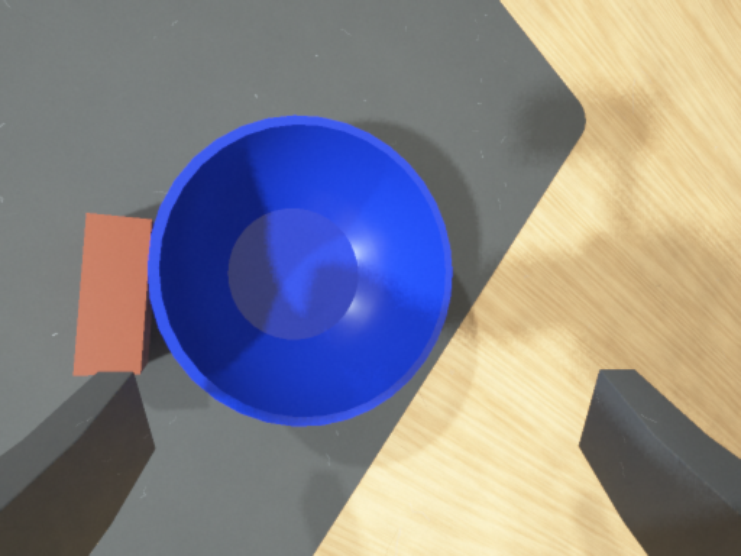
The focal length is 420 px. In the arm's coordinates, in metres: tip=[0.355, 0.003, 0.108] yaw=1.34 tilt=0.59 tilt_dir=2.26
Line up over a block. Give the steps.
Block: at (113, 296)
Spot straight below the gripper: (297, 361)
Gap right in the picture ~ -0.062 m
Gap up in the picture ~ 0.027 m
Picture right, in the arm's axes = (cos(yaw), sin(yaw)) = (cos(1.34), sin(1.34)) = (0.229, 0.973)
Picture up, in the arm's axes = (-sin(yaw), cos(yaw)) = (-0.973, 0.229)
Move = gap right * picture right + gap up * picture up = -0.062 * (0.229, 0.973) + 0.027 * (-0.973, 0.229) = (-0.040, -0.054) m
New position = tip + move = (0.355, 0.003) + (-0.040, -0.054) = (0.315, -0.051) m
Length of the move = sqrt((-0.040)**2 + (-0.054)**2) = 0.067 m
Lined up before moving (within 0.02 m)? 0.067 >= 0.02, so no
